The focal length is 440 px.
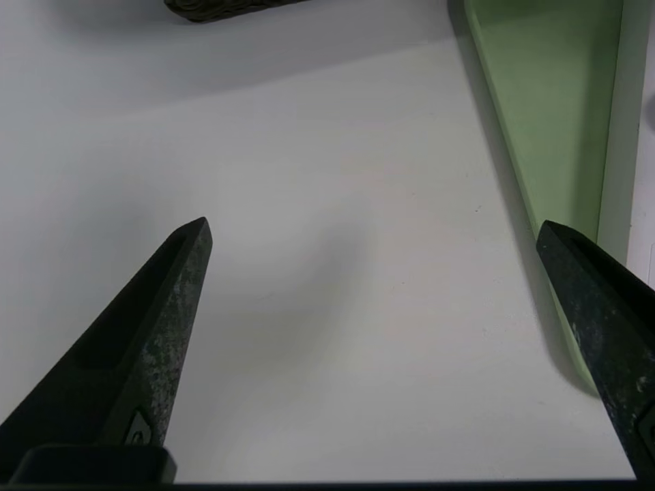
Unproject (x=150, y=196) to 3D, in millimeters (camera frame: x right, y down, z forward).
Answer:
(-103, -28, 259)

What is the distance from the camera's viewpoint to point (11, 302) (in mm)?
255

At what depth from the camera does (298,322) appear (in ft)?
0.775

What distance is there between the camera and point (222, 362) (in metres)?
0.236

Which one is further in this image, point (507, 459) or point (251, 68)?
point (251, 68)

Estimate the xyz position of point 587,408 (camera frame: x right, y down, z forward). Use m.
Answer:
(0.130, 0.081, 0.213)

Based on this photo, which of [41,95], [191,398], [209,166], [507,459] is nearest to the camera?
[507,459]

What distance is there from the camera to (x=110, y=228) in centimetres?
25.8

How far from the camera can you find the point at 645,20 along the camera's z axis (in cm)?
22.0

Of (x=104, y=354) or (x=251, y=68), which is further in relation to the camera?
(x=251, y=68)

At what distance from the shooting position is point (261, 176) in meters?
0.255

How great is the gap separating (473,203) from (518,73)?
0.271ft

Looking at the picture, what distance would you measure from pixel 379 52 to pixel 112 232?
19.0 centimetres

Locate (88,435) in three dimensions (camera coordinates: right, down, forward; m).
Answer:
(-0.034, 0.027, 0.063)

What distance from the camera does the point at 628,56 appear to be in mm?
230

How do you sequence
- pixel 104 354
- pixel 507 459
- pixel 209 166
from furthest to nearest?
pixel 209 166 > pixel 507 459 > pixel 104 354

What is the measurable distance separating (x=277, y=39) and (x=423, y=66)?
91 millimetres

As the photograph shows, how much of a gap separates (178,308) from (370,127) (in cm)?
18.6

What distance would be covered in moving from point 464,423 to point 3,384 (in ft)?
0.821

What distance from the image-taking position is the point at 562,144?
0.787ft

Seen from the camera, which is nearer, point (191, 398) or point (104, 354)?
point (104, 354)

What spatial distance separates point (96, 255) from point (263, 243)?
97 millimetres

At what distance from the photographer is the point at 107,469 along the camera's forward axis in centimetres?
5.7
